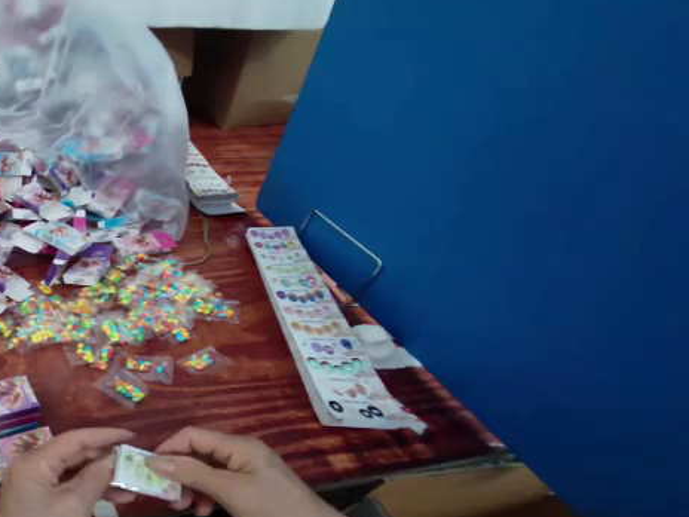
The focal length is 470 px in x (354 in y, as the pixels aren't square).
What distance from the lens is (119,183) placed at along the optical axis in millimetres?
580

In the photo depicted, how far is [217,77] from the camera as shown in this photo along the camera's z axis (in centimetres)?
105.2

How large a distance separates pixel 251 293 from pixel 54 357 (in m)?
0.272

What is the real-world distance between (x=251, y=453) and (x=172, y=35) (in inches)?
40.15

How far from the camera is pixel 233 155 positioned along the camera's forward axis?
101.2 centimetres

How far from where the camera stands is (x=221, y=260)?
25.92 inches

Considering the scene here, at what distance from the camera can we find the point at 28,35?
1.950 feet

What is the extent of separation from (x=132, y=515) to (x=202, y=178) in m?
0.644

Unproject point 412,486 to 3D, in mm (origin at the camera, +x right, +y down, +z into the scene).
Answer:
(55, 250, 461)

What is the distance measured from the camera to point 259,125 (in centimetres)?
117.6

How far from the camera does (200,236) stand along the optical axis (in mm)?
688

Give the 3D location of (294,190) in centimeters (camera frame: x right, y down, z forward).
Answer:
(-5.8, -12.1, 70.2)

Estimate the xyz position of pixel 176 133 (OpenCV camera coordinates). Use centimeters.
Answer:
(-19.8, -22.8, 63.9)

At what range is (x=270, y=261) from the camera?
63.0cm

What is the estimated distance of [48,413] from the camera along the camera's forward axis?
35.1 centimetres

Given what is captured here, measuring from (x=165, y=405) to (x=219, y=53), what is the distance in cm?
94.5

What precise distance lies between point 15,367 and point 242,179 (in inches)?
25.29
